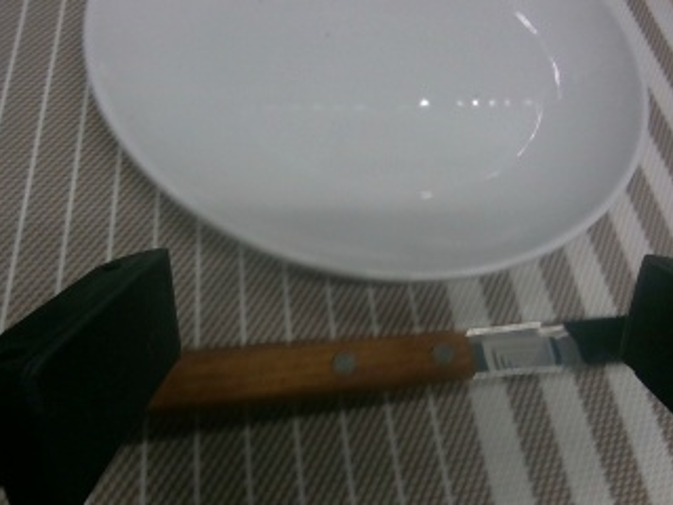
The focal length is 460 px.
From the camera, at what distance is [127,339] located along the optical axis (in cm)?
7.3

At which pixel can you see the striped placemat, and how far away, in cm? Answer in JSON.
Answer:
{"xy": [38, 211], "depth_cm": 14.0}

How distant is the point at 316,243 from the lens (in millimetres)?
129

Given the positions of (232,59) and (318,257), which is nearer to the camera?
(318,257)

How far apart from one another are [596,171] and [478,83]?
0.06m

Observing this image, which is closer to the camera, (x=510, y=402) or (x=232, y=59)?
(x=510, y=402)

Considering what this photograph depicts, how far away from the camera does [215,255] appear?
140 mm

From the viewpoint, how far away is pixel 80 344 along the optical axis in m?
0.06

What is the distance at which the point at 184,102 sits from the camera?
154 millimetres

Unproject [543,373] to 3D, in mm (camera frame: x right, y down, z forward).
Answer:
(62, 36, 134)

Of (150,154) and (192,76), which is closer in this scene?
(150,154)

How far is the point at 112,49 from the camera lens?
14.8 centimetres

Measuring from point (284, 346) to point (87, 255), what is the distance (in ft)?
0.22

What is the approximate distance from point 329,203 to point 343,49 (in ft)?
0.23

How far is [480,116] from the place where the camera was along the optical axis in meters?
0.17

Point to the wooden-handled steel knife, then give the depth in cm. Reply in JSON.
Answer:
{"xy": [354, 367], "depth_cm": 11.9}

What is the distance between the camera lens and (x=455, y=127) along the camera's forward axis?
16.7cm

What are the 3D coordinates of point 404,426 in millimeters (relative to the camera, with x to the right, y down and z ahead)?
(19, 48, 124)

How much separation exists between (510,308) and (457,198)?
4.0 cm
